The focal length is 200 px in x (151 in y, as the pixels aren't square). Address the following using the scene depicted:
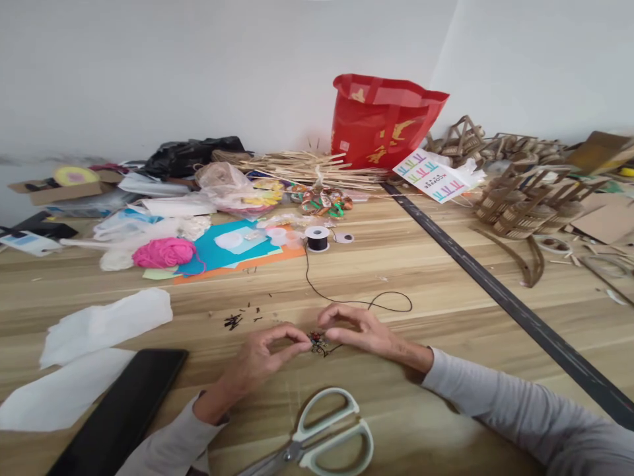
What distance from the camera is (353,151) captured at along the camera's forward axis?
30.14 inches

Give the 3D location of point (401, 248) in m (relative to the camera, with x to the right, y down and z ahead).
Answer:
(0.227, 0.038, 0.526)

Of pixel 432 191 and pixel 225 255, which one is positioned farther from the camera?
pixel 432 191

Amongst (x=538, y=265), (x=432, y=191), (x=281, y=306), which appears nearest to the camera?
(x=281, y=306)

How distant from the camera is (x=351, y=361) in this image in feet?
1.02

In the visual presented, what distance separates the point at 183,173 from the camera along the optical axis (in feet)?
2.45

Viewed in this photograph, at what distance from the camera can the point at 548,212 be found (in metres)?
0.46

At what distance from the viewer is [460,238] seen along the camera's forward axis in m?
0.55

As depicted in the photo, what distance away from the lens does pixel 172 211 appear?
63.1 cm

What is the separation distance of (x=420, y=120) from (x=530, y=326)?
0.74 m

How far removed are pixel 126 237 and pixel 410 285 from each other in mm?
667

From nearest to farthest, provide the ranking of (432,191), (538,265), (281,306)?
(281,306) → (538,265) → (432,191)

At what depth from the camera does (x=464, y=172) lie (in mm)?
769

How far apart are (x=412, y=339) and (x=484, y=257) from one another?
0.35 meters

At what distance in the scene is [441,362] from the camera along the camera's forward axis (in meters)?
0.25

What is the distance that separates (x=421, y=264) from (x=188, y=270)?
55.0 cm

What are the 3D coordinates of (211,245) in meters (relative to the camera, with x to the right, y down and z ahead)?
(-0.275, 0.027, 0.565)

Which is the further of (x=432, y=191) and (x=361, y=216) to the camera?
(x=432, y=191)

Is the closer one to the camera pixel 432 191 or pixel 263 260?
pixel 263 260

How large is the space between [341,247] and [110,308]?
19.42 inches

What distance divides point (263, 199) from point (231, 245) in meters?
0.23

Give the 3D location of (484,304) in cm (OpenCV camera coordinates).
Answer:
(33.5, 17.6, 37.9)

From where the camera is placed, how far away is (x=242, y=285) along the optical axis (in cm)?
45.1
